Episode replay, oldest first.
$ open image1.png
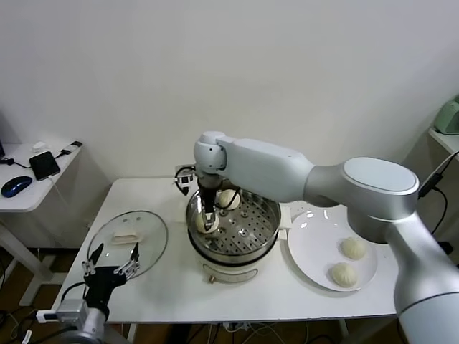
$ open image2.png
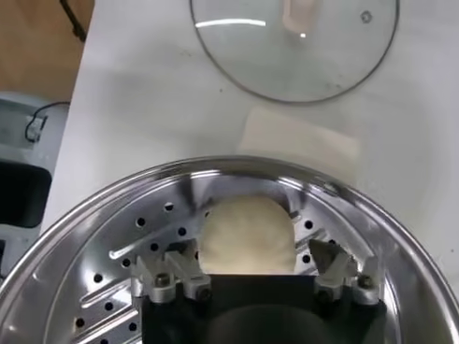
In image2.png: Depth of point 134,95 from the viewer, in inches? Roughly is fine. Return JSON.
{"answer_in": 16}
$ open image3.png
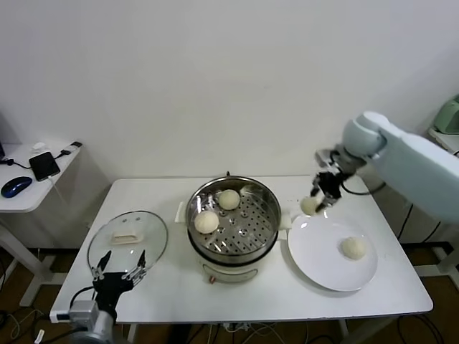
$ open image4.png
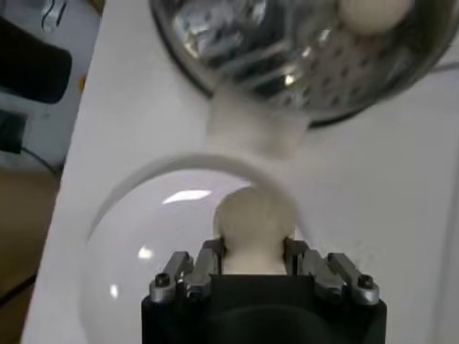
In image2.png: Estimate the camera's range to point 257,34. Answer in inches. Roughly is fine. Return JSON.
{"answer_in": 16}
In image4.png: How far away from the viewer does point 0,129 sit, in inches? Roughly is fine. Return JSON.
{"answer_in": 37}
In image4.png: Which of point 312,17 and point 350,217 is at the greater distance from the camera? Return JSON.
{"answer": "point 350,217"}
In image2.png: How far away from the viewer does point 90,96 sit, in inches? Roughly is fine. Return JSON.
{"answer_in": 16}
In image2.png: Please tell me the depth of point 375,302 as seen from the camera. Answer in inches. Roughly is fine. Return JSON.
{"answer_in": 6}
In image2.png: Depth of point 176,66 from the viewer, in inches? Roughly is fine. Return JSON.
{"answer_in": 16}
